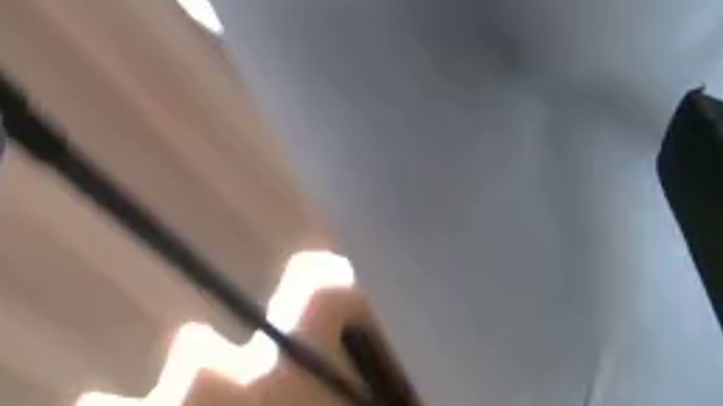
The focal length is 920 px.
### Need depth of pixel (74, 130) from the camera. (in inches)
~30.5 inches

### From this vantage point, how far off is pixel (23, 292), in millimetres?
~899 millimetres

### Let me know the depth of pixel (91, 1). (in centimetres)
~67.8 centimetres

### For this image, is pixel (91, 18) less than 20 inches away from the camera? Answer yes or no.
no

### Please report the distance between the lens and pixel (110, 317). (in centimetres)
~98.7 centimetres

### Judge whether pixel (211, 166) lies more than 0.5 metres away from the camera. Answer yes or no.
yes

